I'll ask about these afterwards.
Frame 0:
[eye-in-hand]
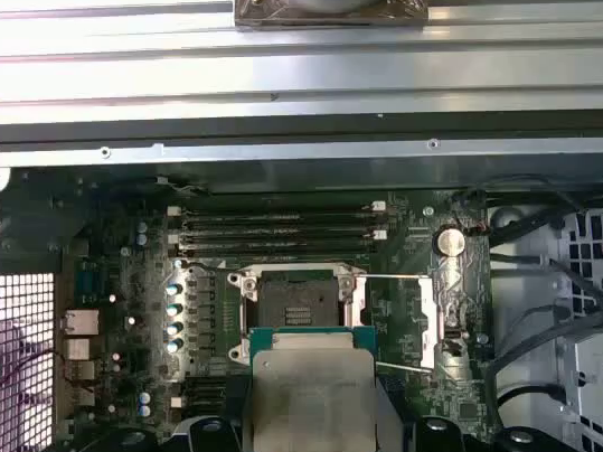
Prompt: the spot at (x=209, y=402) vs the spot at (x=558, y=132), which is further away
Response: The spot at (x=209, y=402) is the more distant one.

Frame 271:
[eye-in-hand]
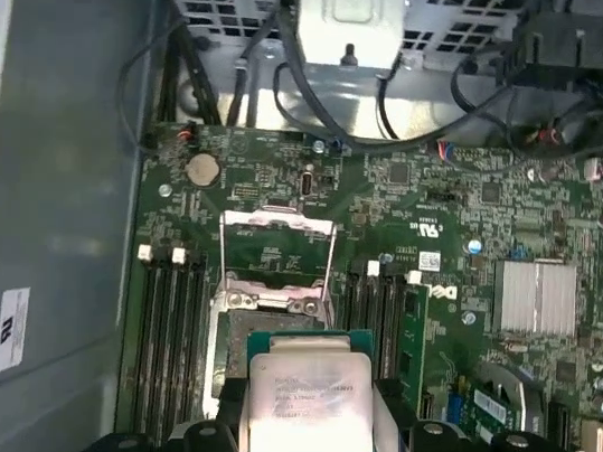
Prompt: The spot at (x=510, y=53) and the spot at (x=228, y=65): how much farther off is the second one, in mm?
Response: 75 millimetres behind.

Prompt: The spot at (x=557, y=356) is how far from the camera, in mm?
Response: Approximately 274 millimetres.

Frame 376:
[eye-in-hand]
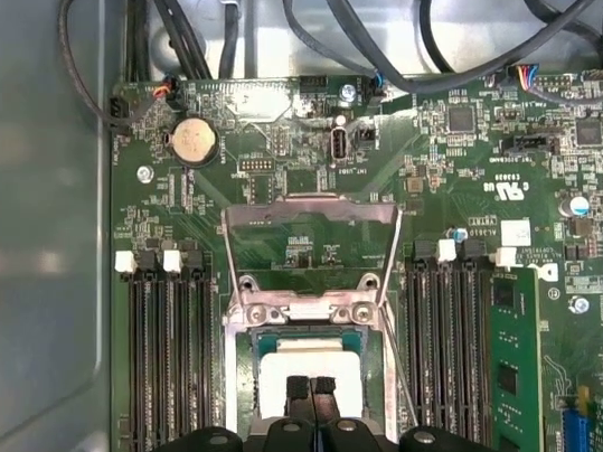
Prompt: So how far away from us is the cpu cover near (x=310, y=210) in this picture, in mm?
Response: The camera is 198 millimetres from the cpu cover near (x=310, y=210).

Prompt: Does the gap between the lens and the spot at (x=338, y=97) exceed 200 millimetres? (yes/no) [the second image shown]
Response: Yes.

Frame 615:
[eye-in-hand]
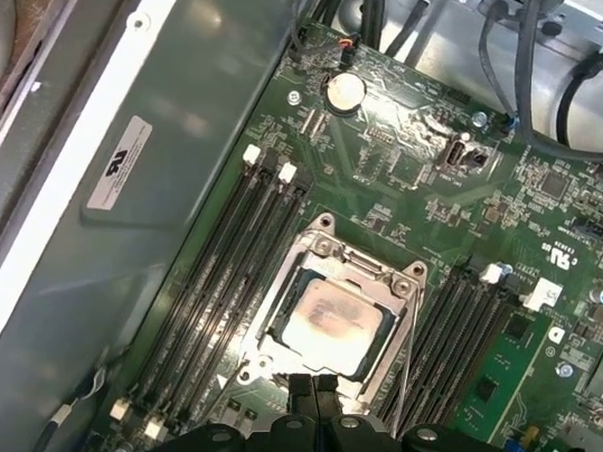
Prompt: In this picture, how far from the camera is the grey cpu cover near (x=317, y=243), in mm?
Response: Roughly 234 millimetres from the viewpoint.

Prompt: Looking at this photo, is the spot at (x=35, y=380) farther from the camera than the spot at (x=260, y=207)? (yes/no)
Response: No.

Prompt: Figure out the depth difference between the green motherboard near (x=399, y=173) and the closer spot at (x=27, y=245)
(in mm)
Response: The green motherboard near (x=399, y=173) is 150 millimetres farther back.

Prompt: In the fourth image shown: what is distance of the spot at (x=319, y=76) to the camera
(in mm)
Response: 243 millimetres.

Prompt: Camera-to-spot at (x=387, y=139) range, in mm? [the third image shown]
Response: Maybe 205 millimetres.

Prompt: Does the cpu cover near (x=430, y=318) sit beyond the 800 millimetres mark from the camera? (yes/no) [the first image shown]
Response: No.

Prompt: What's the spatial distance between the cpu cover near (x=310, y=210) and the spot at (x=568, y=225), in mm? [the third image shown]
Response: Somewhere around 117 millimetres.

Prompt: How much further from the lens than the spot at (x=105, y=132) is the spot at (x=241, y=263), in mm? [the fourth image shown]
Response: About 145 millimetres.

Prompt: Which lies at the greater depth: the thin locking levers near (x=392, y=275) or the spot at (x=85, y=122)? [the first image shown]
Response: The thin locking levers near (x=392, y=275) is the farther one.

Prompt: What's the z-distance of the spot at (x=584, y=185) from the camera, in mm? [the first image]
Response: I'd estimate 331 millimetres.

